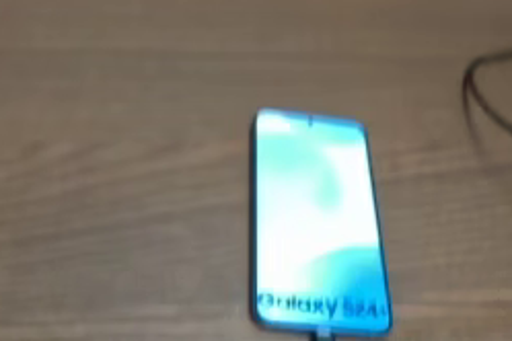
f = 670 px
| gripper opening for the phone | 74 millimeters |
